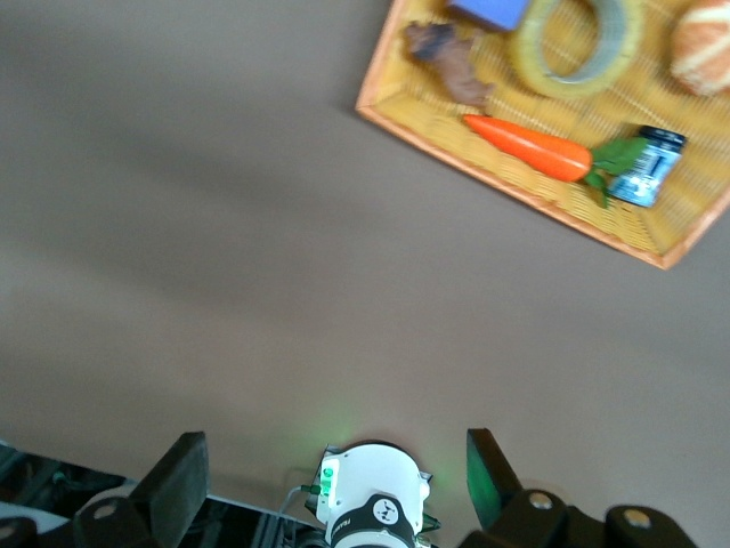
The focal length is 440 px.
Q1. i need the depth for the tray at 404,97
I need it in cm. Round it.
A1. 46 cm

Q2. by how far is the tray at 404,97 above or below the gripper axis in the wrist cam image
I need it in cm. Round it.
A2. Up by 21 cm

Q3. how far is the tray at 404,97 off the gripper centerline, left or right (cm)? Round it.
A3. Right by 5 cm

